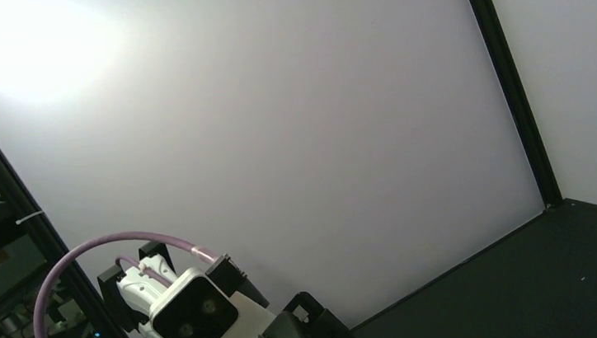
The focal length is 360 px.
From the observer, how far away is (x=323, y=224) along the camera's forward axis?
0.768m

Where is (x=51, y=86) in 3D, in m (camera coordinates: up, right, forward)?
(0.149, -0.449, 0.637)

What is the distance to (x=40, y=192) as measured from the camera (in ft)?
2.145

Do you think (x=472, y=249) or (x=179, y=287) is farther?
(x=472, y=249)

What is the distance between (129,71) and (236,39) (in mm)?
210

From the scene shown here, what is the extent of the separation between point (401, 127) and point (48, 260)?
748mm

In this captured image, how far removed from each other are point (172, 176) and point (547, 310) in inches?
27.36

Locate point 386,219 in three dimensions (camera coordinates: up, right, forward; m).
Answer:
(-0.112, 0.195, 0.795)

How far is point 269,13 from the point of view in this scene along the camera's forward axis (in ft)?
2.284

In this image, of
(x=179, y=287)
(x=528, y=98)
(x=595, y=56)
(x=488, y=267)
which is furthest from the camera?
(x=528, y=98)

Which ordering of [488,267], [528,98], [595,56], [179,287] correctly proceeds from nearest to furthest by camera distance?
1. [179,287]
2. [595,56]
3. [488,267]
4. [528,98]

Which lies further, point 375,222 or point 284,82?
point 375,222

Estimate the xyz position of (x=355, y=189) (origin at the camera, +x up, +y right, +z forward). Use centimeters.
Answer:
(-4.4, 12.4, 77.4)

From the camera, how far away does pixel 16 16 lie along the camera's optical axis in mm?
614

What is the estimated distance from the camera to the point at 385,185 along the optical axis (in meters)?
0.786

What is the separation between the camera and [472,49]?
31.11 inches

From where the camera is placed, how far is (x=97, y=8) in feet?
2.090

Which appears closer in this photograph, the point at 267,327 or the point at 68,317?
the point at 267,327

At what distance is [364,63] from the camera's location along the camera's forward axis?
0.745 m

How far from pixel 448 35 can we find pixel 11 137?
88.9cm

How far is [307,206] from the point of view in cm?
75.7

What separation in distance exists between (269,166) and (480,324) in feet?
1.562

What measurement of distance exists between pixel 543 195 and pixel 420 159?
1.124ft
